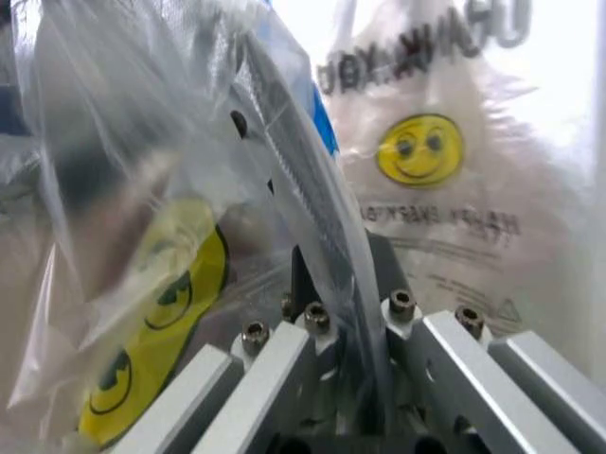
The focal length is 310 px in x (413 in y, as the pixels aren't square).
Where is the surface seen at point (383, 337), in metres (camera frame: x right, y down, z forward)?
(0.025, 0.024, 0.092)

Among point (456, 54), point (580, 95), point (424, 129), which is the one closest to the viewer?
point (580, 95)

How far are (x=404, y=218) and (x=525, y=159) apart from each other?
0.144 m

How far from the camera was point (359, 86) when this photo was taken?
0.382 m

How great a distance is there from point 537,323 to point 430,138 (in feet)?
0.562

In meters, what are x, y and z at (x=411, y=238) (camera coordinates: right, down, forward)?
(0.138, 0.009, 0.383)

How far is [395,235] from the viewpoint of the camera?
1.295 feet

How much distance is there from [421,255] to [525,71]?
0.587 ft

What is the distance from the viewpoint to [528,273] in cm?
27.4

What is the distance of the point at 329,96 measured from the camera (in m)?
0.401

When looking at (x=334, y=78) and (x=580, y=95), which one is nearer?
(x=580, y=95)

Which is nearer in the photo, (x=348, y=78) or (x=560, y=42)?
(x=560, y=42)

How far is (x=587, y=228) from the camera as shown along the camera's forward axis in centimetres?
22.9

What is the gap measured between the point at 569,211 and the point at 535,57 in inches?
3.77

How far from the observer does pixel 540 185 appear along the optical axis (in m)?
0.250

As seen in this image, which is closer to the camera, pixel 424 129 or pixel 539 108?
pixel 539 108

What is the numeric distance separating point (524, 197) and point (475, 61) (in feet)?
0.330

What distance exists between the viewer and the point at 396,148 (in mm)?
374

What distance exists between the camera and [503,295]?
0.305m

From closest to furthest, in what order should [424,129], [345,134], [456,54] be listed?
[456,54] → [424,129] → [345,134]

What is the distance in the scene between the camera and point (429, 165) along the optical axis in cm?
35.2

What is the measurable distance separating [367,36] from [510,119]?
174 millimetres

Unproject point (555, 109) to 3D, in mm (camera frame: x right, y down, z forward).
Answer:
(198, -70, 237)
